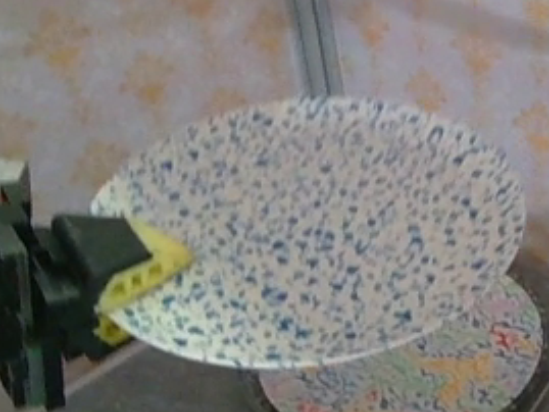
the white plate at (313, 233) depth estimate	46 centimeters.
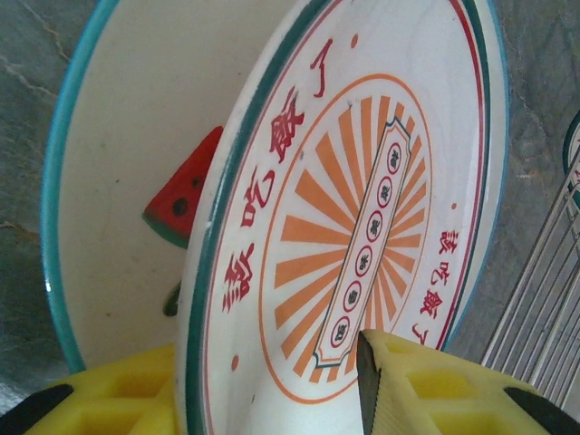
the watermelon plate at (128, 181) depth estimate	9 centimeters.
